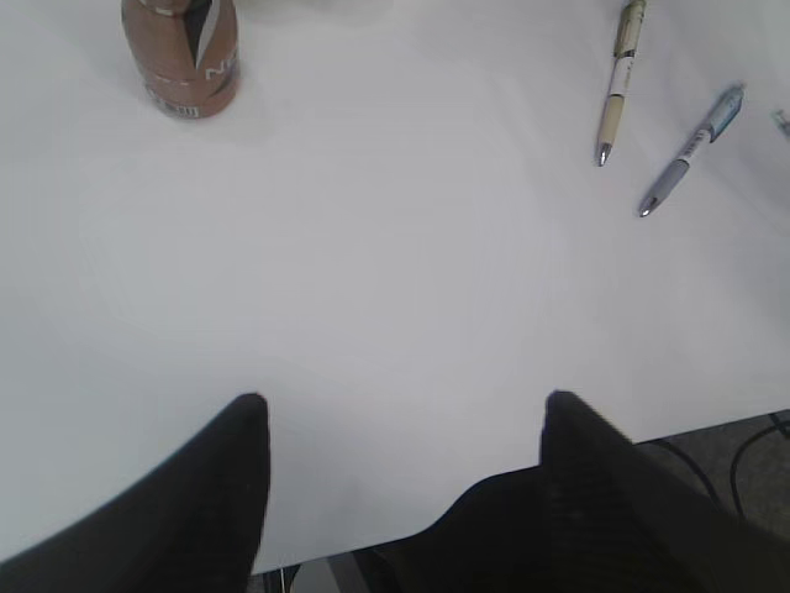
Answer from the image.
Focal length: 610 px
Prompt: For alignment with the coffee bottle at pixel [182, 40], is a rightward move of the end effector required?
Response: Nope

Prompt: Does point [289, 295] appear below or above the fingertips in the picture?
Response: Above

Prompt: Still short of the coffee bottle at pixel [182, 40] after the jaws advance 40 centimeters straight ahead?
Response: Nope

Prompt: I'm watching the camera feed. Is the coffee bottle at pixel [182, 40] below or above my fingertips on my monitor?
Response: Above

